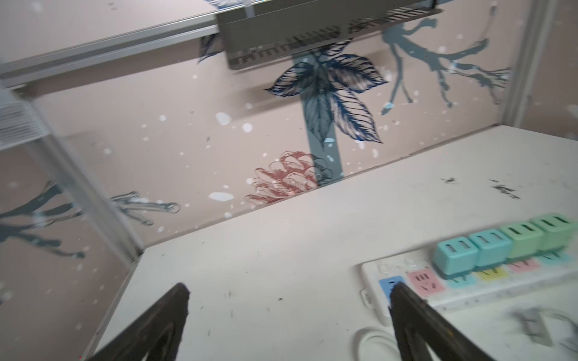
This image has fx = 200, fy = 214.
Question: left/right distance from the fingertips to the white power strip at pixel column 510, row 280
Answer: I'd say 11.4 inches to the right.

Question: Question for the scene: gripper goes 3 inches ahead in its facing direction — is the white power strip at pixel column 510, row 280 still beyond it? Write 1 for yes and 0 for no.
Answer: 1

